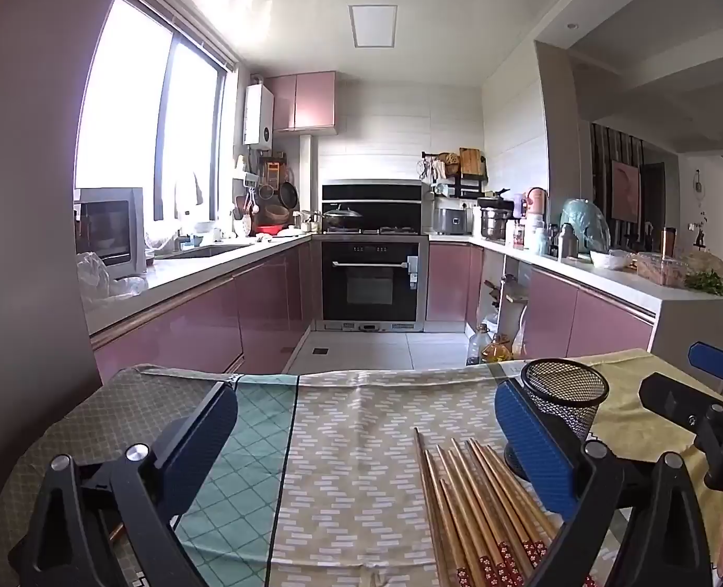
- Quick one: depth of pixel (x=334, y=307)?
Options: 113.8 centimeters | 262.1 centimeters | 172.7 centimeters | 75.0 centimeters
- 262.1 centimeters
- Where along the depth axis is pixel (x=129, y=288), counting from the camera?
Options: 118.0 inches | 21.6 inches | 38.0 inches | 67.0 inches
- 21.6 inches
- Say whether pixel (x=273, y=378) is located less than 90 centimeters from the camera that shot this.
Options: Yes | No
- Yes
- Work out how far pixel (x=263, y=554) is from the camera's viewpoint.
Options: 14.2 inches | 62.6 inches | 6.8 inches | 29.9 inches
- 6.8 inches
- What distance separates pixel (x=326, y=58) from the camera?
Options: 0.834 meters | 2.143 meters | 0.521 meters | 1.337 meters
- 2.143 meters
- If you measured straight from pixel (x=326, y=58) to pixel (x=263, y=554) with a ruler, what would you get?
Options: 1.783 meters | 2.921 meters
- 2.921 meters
